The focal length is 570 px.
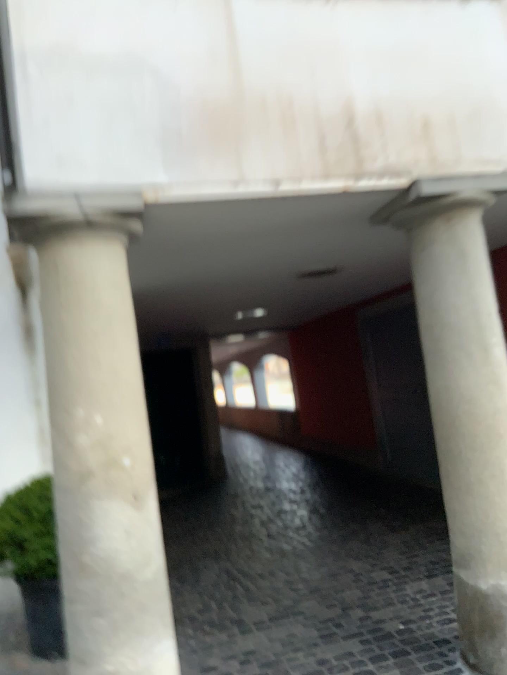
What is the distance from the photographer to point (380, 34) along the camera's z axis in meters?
2.55

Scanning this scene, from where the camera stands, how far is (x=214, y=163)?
7.55 ft

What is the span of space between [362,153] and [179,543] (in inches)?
140

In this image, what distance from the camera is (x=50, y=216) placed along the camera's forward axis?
2113 mm

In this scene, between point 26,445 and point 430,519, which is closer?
point 26,445

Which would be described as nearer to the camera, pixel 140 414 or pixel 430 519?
pixel 140 414

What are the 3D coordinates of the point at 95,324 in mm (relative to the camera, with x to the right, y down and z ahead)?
(-587, -22, 2123)

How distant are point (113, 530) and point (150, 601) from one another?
297 millimetres

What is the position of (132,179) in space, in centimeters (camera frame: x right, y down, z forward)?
(-46, -58, 218)

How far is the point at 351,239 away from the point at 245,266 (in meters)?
0.85

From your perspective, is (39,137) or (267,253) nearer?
(39,137)

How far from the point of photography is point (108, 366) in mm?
2135

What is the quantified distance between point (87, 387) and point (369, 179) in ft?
4.80

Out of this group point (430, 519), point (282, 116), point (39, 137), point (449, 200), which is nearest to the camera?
point (39, 137)

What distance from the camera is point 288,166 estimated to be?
2385 millimetres

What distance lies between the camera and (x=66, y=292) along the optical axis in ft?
6.97

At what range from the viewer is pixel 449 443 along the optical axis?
2615mm

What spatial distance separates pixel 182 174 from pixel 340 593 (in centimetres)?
263

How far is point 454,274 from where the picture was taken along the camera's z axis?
2572 millimetres

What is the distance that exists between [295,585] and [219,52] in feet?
10.1

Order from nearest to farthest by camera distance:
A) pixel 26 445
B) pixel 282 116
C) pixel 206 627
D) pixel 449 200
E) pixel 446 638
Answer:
1. pixel 282 116
2. pixel 449 200
3. pixel 446 638
4. pixel 206 627
5. pixel 26 445

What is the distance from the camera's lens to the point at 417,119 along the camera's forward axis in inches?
100

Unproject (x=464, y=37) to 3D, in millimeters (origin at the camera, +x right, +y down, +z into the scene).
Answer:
(988, -1366, 2645)
